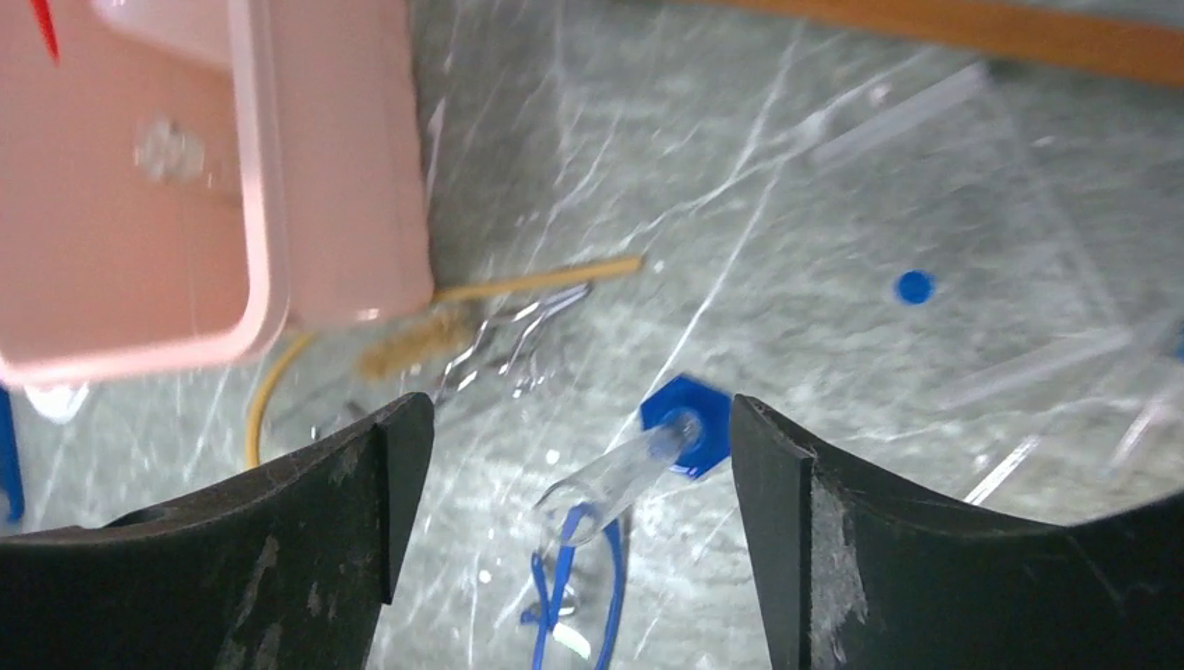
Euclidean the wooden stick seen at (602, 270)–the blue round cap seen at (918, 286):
165 mm
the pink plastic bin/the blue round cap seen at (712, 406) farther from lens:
the blue round cap
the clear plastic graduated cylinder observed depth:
349 mm
